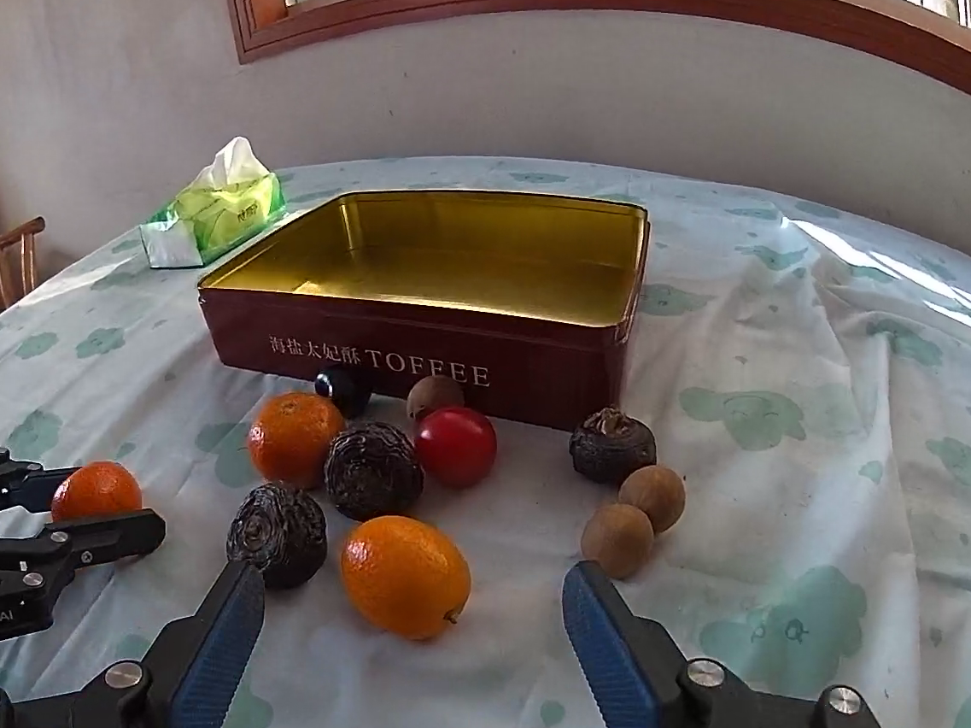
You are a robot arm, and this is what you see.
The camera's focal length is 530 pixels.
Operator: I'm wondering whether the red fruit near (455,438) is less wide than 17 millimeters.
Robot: No
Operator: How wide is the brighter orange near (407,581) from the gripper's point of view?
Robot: 39 millimeters
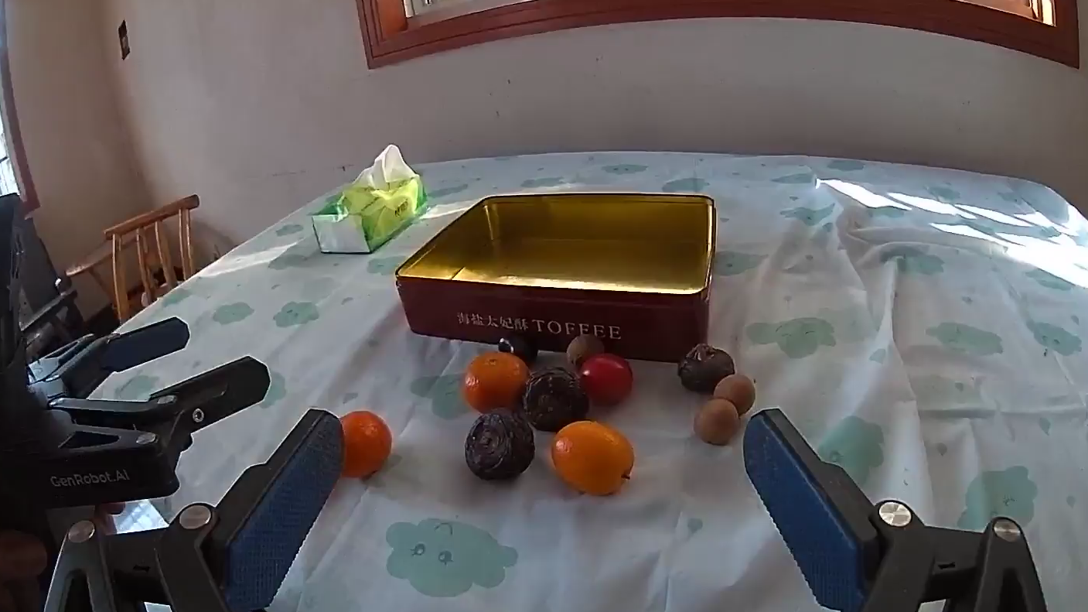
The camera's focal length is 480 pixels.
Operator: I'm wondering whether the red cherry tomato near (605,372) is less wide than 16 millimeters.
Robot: No
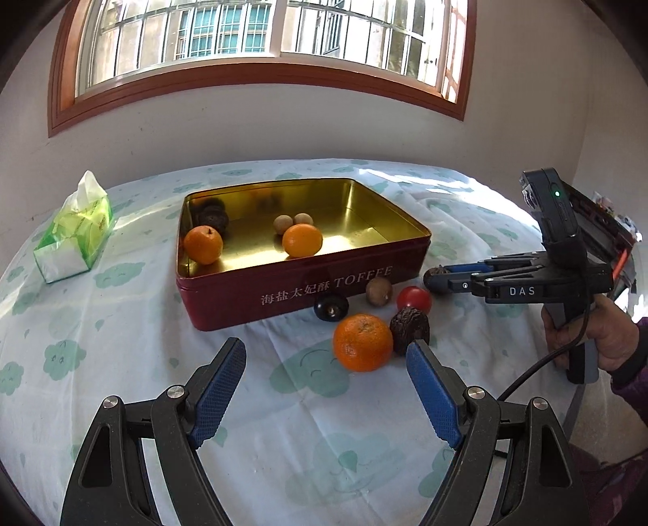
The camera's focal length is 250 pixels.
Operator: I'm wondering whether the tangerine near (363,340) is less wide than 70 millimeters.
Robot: Yes
